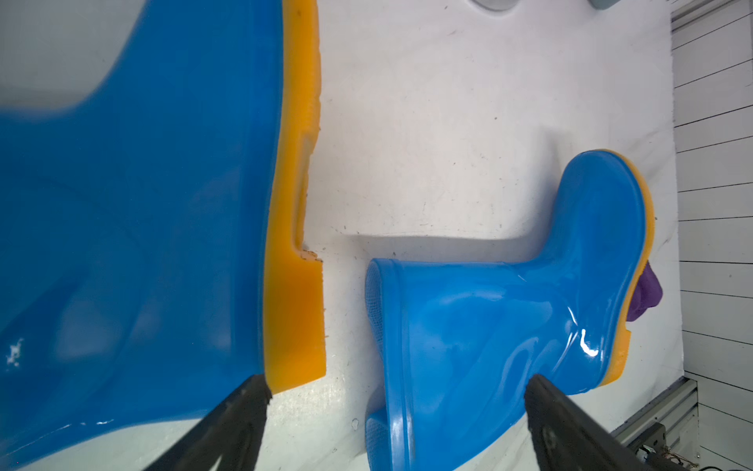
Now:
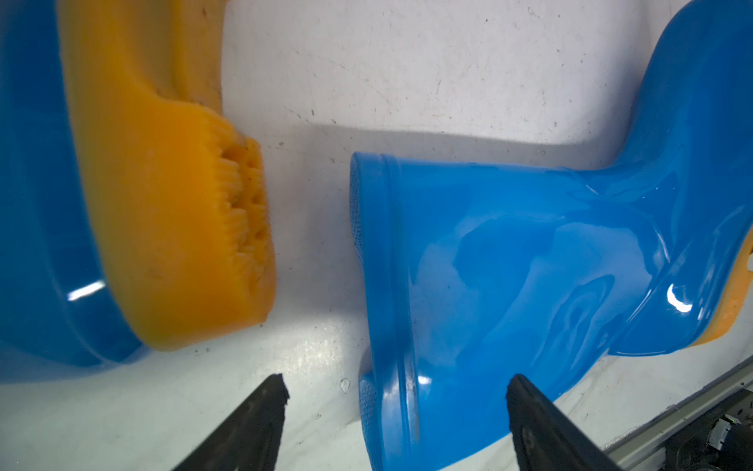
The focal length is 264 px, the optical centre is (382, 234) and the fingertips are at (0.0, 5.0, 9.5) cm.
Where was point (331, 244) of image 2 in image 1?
[351, 316]
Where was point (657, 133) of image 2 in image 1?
[565, 235]
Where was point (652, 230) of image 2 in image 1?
[563, 304]
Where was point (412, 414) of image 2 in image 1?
[411, 439]
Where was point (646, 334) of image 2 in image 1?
[568, 378]
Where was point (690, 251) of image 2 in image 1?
[589, 317]
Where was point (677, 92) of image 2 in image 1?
[574, 211]
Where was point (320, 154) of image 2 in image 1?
[348, 254]
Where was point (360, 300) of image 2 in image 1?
[369, 357]
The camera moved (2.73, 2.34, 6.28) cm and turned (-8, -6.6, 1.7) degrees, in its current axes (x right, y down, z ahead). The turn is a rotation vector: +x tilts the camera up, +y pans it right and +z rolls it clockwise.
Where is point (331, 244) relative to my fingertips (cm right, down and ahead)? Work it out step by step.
Match in image 1: (351, 316)
Lens distortion: small
With the camera's turn undone = (351, 316) rotated by (8, 6.6, -1.7) degrees = (384, 277)
Disparity in x = 384 - 331 = 53 px
Pixels from centre = 384 - 382 = 2 px
Depth = (focal length * move right - pixels from centre * move ahead) / disparity = (264 * 2.73 - 2 * 6.28) / 53 = (720.72 - 12.56) / 53 = 708.16 / 53 = 13.4 cm
Right of the camera = (x - centre x) * depth / focal length = (331 - 382) * 13.4 / 264 = -2.6 cm
Down from the camera = (y - centre y) * depth / focal length = (244 - 234) * 13.4 / 264 = 0.5 cm
Offset = (right, down, depth) - fingertips = (-2.6, 0.5, 13.4) - (0.0, 5.0, 9.5) = (-2.6, -4.5, 3.9) cm
Between the fingers? no
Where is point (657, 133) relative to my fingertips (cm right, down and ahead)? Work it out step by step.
Match in image 1: (565, 235)
Lens distortion: small, but non-square pixels can throw off triangulation
Depth by eye: about 17.7 cm
Right of the camera: about 18.5 cm
Down from the camera: about -6.4 cm
Offset = (right, down, depth) - fingertips = (18.5, -6.4, 17.7) - (0.0, 5.0, 9.5) = (18.5, -11.4, 8.2) cm
Between the fingers? no
